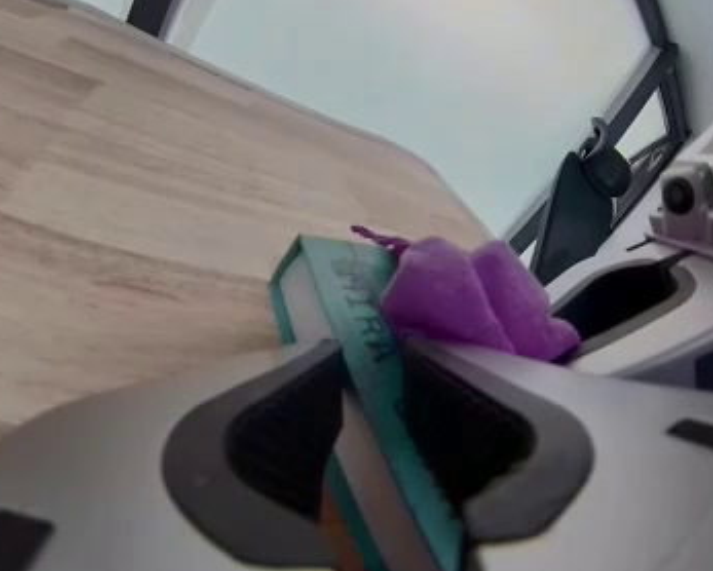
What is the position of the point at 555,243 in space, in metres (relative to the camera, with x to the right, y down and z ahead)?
(0.479, -0.078, 0.670)

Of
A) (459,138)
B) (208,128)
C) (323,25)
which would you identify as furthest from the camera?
(459,138)

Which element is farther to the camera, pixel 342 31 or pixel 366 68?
pixel 366 68

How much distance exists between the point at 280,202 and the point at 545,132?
1161 mm

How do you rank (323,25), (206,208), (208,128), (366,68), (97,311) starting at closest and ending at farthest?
(97,311) → (206,208) → (208,128) → (323,25) → (366,68)

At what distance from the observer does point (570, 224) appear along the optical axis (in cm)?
68.4

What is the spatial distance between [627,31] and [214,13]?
54.65 inches

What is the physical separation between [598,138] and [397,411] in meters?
0.903

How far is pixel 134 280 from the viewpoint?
0.116m

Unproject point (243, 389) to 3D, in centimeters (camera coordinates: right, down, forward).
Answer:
(-3.0, 2.9, 8.5)

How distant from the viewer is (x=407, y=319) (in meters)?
0.118

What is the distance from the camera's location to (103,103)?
0.153 m

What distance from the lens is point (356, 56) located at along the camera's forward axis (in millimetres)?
623

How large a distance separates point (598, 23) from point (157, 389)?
1.336 metres

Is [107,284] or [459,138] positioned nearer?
[107,284]

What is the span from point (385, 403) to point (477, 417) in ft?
0.150

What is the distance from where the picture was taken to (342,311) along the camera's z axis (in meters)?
0.126

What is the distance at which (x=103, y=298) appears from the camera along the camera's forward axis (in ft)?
0.340

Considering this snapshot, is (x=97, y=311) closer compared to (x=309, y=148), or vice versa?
(x=97, y=311)

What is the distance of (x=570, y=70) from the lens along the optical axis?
2.459 ft

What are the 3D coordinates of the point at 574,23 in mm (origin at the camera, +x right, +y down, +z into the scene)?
(710, -772, 612)

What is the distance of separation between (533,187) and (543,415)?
4.493 ft

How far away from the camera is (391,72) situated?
0.675 m
